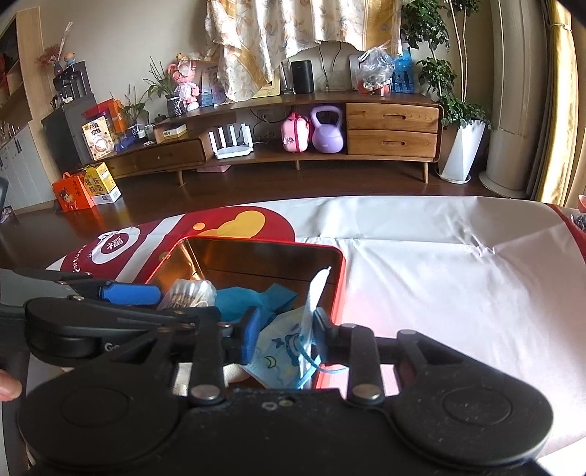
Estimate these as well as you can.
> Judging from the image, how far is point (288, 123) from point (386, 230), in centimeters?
122.9
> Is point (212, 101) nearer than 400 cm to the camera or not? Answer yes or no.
yes
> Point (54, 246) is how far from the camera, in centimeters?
146.3
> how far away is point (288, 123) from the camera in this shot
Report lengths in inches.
54.3
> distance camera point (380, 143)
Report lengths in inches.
51.6
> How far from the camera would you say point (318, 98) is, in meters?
1.296
